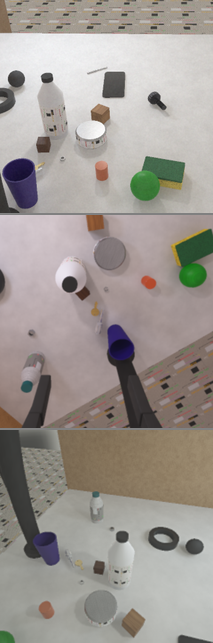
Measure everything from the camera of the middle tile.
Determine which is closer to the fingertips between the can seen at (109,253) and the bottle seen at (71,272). the bottle
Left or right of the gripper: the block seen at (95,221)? right
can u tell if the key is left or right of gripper right
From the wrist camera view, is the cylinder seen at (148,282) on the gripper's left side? no
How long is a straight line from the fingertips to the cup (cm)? ~43.9 cm
